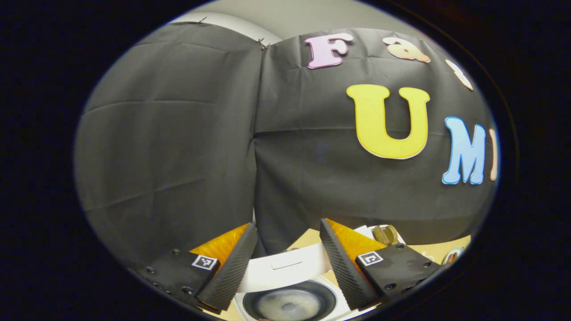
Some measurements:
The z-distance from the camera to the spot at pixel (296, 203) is 66.9 cm.
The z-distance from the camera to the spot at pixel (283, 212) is 72.3 cm.
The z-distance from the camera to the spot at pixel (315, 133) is 57.6 cm.
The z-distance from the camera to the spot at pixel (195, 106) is 45.6 cm.
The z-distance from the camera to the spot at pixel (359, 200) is 50.0 cm.
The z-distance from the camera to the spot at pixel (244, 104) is 67.8 cm.
